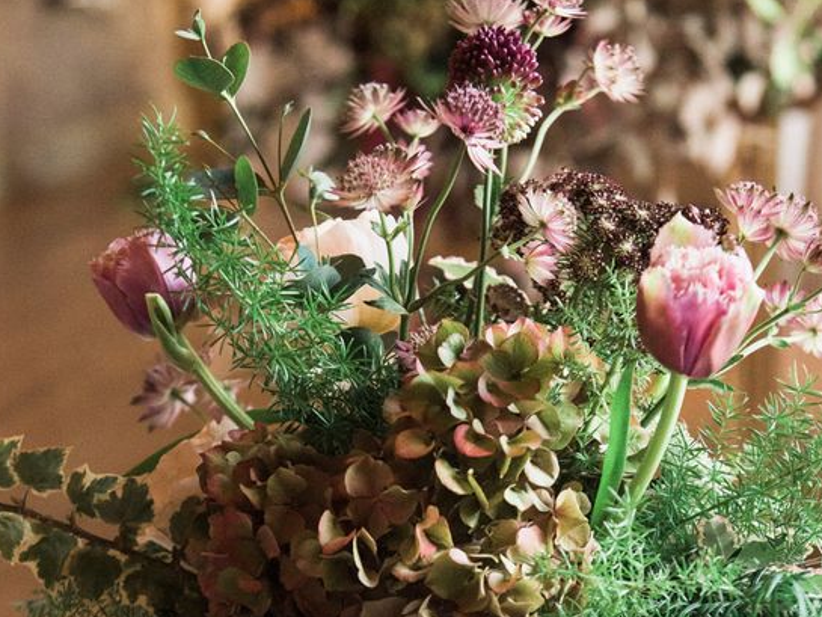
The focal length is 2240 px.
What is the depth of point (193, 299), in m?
1.124
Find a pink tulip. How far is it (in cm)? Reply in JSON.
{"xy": [696, 300], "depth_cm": 97.2}
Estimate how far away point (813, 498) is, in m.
1.095
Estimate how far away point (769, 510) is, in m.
1.092
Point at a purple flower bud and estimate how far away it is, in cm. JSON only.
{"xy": [142, 278], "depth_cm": 111.9}
